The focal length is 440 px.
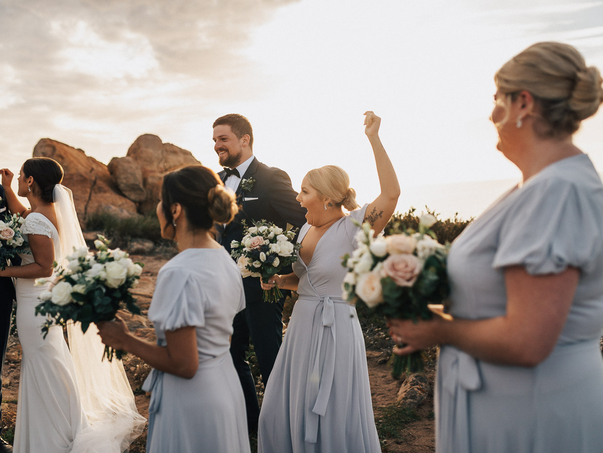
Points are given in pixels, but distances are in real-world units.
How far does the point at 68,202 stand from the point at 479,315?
3.95 metres

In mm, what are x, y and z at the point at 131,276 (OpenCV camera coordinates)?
(-930, 275, 2441)

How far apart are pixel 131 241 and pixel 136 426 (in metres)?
10.8

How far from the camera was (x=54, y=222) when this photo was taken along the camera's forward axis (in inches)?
161

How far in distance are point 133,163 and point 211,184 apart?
17.5 metres

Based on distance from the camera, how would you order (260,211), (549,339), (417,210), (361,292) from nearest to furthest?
1. (549,339)
2. (361,292)
3. (260,211)
4. (417,210)

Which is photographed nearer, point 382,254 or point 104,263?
point 382,254

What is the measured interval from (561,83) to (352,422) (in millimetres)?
2786

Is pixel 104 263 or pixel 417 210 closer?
pixel 104 263

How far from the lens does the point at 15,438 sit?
153 inches

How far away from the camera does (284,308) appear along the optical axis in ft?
30.2

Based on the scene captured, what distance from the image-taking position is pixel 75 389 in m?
4.08

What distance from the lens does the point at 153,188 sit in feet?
61.9

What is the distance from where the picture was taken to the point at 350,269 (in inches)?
83.4

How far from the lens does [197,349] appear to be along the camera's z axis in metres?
2.24

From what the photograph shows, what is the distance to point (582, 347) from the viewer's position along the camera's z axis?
1643 mm

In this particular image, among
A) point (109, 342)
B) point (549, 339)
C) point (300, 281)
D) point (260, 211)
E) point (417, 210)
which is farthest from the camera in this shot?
point (417, 210)

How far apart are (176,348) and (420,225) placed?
129 cm

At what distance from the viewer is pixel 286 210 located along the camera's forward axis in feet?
15.1

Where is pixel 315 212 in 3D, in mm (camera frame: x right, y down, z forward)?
(121, -122, 3746)

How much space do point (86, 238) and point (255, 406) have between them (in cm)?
1147

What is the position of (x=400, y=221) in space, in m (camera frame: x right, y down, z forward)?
(2.50, -0.13, 11.07)

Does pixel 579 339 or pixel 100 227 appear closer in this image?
pixel 579 339
